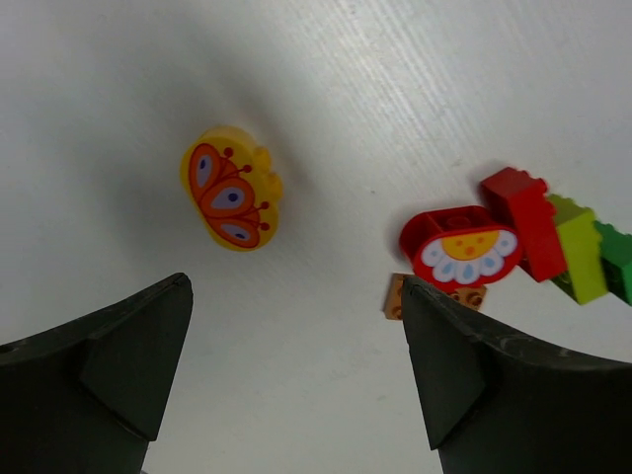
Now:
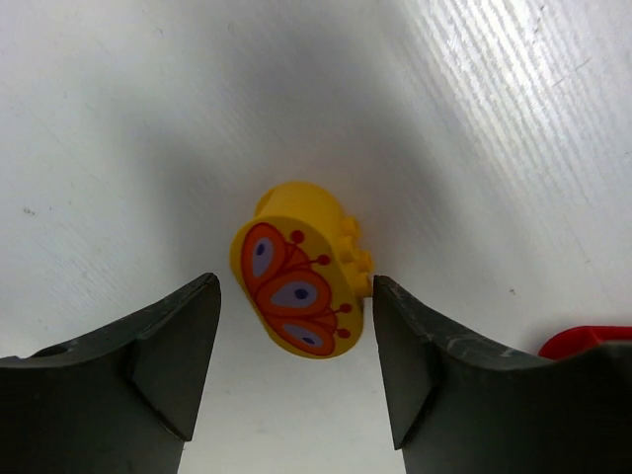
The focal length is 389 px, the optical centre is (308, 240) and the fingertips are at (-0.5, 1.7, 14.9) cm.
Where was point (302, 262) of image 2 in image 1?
[232, 171]
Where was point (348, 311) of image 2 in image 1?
[266, 208]
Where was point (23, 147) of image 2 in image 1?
out of view
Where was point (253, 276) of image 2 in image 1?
[197, 186]
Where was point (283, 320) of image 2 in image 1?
[221, 221]
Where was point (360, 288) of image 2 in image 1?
[275, 193]
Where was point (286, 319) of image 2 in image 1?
[223, 219]
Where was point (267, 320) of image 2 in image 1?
[208, 222]
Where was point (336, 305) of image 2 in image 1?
[258, 204]
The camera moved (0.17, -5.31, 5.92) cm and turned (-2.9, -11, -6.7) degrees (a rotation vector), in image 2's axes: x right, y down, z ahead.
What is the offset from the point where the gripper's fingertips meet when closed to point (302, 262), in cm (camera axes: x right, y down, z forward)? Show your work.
In image 1: (232, 171)
Lens distortion: small
Without the rotation = (232, 171) rotated by (2.9, 11, 6.7) degrees = (317, 148)
Parallax in y = 148 - 262 = -114 px
Pixels from centre = 148 - 240 = -92 px
Depth = (focal length * move down - pixels from centre * move ahead) / parallax = (389 * (-5.31) - (-92) * 5.92) / (-114) = (-2065.59 - (-544.64)) / (-114) = -1520.95 / (-114) = 13.3 cm
Right of the camera = (x - centre x) * depth / focal length = (302 - 308) * 13.3 / 389 = -0.2 cm
Down from the camera = (y - centre y) * depth / focal length = (262 - 240) * 13.3 / 389 = 0.8 cm
From the fingertips = (right, down, depth) - fingertips = (-0.2, 0.8, 13.3) - (-0.5, 1.7, 14.9) = (0.3, -0.9, -1.6) cm
Between the fingers? no
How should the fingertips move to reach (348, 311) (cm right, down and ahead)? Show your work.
In image 1: (266, 208)
Lens distortion: small
Without the rotation = (266, 208) rotated by (2.9, 11, 6.7) degrees = (346, 188)
Parallax in y = 188 - 311 = -123 px
Pixels from centre = 188 - 240 = -52 px
Depth = (focal length * move down - pixels from centre * move ahead) / parallax = (389 * (-5.31) - (-52) * 5.92) / (-123) = (-2065.59 - (-307.84)) / (-123) = -1757.75 / (-123) = 14.3 cm
Right of the camera = (x - centre x) * depth / focal length = (348 - 308) * 14.3 / 389 = 1.5 cm
Down from the camera = (y - centre y) * depth / focal length = (311 - 240) * 14.3 / 389 = 2.6 cm
From the fingertips = (right, down, depth) - fingertips = (1.5, 2.6, 14.3) - (-0.5, 1.7, 14.9) = (2.0, 0.9, -0.6) cm
Between the fingers? yes
